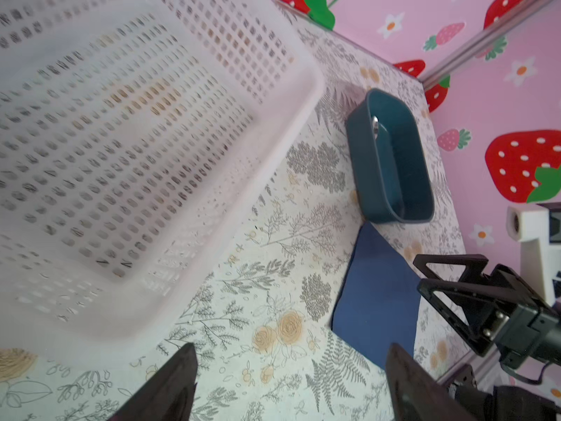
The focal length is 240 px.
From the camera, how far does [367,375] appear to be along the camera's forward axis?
1.163ft

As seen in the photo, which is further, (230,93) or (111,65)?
(230,93)

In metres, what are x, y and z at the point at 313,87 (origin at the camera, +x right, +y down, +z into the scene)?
(0.041, -0.140, 0.292)

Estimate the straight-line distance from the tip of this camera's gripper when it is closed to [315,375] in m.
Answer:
0.272

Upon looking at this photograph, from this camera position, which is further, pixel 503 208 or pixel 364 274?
pixel 503 208

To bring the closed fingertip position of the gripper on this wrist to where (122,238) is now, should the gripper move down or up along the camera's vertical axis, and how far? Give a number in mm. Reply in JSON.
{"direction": "up", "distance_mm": 28}

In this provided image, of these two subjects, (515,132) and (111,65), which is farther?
(515,132)

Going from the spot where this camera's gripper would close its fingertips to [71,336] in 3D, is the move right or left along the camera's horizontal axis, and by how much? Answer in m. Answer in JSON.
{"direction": "left", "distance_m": 0.120}

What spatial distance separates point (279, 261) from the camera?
326 millimetres

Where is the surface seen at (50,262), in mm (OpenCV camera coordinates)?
(-189, 40, 203)

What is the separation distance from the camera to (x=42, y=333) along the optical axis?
12.8 centimetres

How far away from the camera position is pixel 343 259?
388mm

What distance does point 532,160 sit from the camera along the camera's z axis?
55.6cm

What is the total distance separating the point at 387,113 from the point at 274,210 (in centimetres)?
35.1

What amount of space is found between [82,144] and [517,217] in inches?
16.97

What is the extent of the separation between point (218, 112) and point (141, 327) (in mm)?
264

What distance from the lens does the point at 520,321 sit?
0.631 feet

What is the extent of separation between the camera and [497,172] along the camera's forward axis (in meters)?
0.612

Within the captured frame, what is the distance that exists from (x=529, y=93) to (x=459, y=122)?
15.3 cm

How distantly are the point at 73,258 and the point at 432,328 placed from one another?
1.954ft

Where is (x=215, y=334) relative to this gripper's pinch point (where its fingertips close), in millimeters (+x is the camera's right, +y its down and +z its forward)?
(-77, 77, 173)

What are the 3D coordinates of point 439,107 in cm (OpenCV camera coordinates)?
(51.2, -30.6, 74.2)

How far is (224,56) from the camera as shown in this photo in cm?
33.3

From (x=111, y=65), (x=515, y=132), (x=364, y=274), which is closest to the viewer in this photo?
(x=111, y=65)

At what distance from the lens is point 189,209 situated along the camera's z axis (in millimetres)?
281

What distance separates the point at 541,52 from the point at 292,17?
610mm

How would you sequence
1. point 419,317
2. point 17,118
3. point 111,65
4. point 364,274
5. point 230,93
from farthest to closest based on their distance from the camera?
point 419,317 → point 364,274 → point 230,93 → point 111,65 → point 17,118
